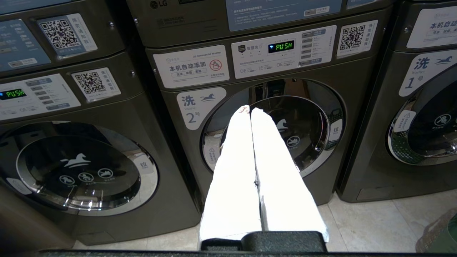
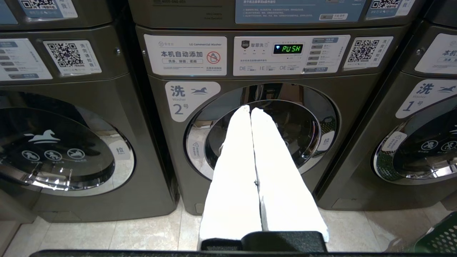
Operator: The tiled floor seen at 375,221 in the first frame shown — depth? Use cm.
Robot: 116.5 centimetres
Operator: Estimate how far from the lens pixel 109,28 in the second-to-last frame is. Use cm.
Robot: 56.8 centimetres
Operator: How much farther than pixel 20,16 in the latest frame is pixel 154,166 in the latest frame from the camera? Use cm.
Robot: 45.9 centimetres
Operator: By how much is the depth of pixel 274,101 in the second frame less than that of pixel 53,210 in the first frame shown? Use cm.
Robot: 32.0 centimetres
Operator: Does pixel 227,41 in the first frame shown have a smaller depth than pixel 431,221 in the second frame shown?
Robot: Yes
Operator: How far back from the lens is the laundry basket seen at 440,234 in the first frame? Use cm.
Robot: 88.3 centimetres
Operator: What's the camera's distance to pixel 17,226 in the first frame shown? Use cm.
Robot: 106.9 centimetres
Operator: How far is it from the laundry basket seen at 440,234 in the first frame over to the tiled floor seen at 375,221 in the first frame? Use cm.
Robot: 29.7 centimetres
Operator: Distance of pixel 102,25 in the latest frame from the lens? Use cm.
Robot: 52.0 centimetres
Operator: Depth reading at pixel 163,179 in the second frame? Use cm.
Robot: 102.8 centimetres
